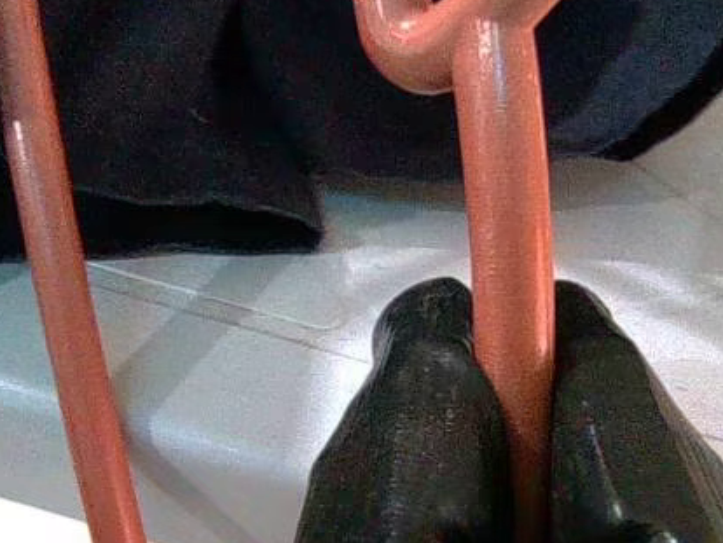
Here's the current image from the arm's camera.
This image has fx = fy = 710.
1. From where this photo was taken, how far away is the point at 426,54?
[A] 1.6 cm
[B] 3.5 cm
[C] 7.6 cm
C
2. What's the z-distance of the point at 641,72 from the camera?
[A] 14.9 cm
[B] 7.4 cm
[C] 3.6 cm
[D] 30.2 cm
A
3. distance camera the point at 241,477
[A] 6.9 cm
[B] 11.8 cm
B
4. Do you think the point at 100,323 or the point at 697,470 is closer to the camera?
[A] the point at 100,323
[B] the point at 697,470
B
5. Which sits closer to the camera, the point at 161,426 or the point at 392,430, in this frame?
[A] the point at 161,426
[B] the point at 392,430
B
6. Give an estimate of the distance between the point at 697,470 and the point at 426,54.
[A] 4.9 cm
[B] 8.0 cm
A
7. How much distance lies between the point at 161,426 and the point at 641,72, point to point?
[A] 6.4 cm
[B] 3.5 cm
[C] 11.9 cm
C
